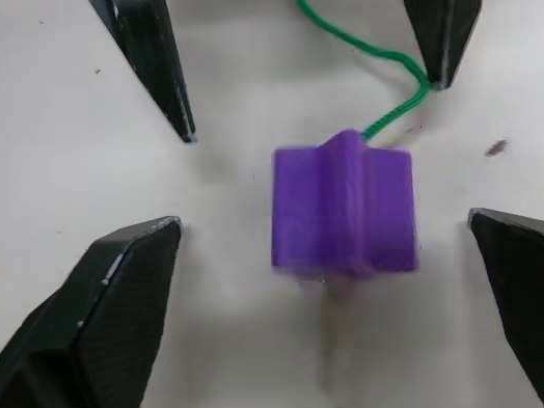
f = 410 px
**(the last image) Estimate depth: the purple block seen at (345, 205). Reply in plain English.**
Approximately 83 millimetres.

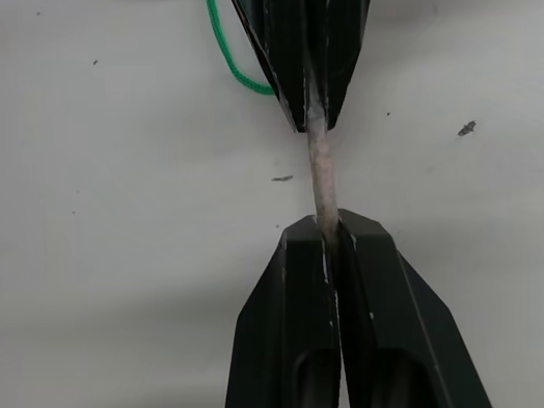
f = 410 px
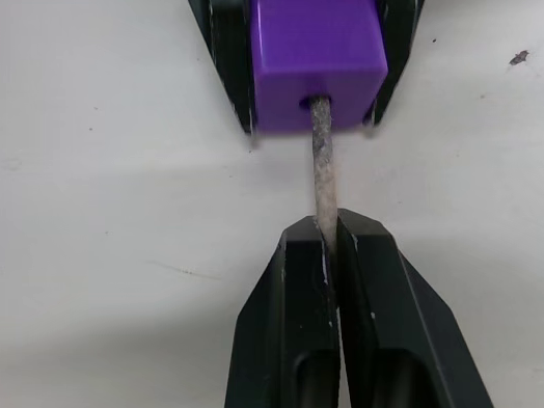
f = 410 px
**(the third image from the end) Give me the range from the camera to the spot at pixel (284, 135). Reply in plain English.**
Roughly 114 millimetres.

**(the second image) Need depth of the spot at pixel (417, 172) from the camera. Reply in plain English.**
122 millimetres or so.

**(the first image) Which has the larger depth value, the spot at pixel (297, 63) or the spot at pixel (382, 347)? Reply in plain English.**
My answer is the spot at pixel (297, 63).

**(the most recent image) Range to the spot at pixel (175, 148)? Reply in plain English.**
111 millimetres or so.

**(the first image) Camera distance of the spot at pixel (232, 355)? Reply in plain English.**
I'd say 97 millimetres.

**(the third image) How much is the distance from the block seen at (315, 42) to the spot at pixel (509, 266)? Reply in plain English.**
I'd say 73 millimetres.

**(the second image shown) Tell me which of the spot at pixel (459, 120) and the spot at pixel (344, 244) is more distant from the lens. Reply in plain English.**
The spot at pixel (459, 120).

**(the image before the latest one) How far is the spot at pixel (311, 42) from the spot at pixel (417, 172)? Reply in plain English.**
It's about 57 millimetres.

